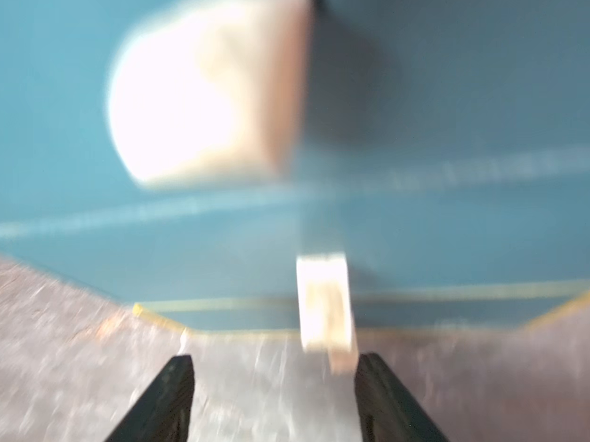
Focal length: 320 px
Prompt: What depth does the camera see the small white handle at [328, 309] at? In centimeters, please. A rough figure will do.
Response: It's 9 centimeters away.

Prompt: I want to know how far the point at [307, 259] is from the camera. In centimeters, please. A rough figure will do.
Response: It's roughly 10 centimeters from the lens.

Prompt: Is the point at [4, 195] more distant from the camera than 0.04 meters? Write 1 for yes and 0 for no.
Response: 1

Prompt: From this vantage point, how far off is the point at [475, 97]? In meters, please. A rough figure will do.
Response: 0.05 meters.

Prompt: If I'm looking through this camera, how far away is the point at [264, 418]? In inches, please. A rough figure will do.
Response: Close to 7 inches.

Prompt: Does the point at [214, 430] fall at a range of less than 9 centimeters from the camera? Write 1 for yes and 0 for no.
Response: 0

